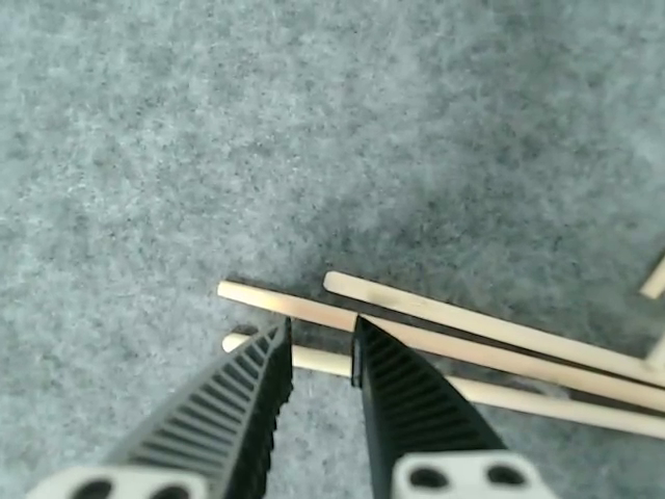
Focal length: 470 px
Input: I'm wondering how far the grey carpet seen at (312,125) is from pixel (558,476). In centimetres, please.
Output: 12.6cm
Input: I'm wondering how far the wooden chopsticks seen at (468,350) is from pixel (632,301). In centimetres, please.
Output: 4.9cm
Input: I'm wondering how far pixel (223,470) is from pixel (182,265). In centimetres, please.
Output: 7.5cm
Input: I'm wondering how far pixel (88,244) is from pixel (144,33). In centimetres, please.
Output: 6.3cm
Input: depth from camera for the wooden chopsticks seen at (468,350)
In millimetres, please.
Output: 136mm
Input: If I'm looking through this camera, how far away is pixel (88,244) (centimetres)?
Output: 13.8cm
